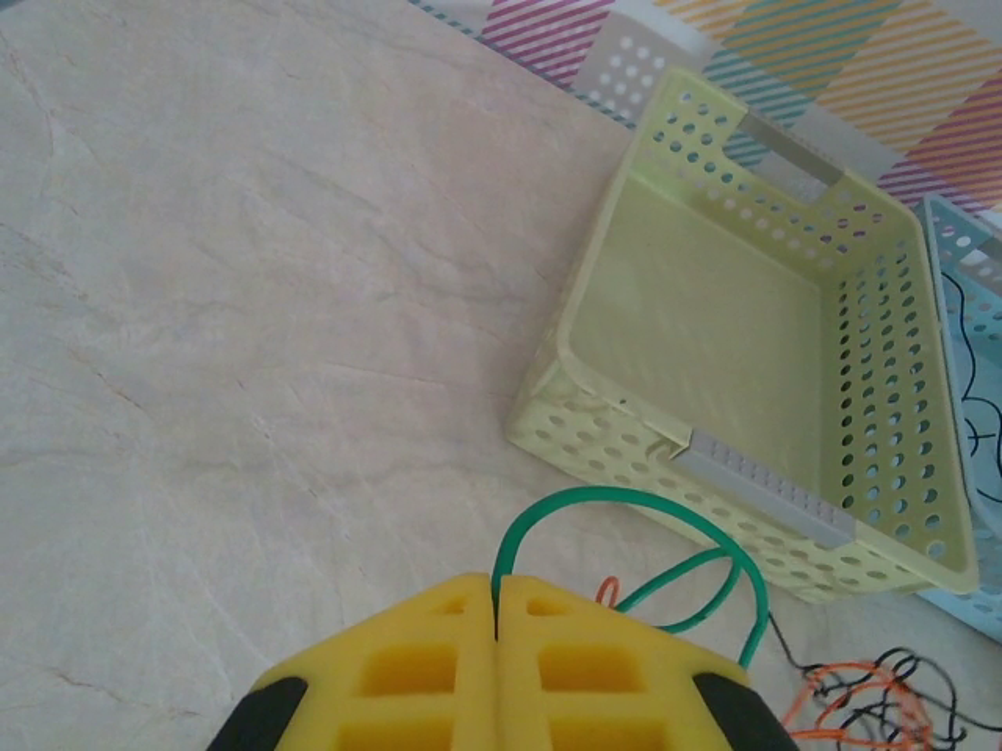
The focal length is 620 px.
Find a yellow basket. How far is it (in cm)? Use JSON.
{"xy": [739, 363], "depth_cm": 39.6}
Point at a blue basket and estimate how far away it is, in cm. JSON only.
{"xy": [965, 249], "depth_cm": 46.2}
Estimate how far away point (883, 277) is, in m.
0.419
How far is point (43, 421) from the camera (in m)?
0.234
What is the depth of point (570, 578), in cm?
28.0
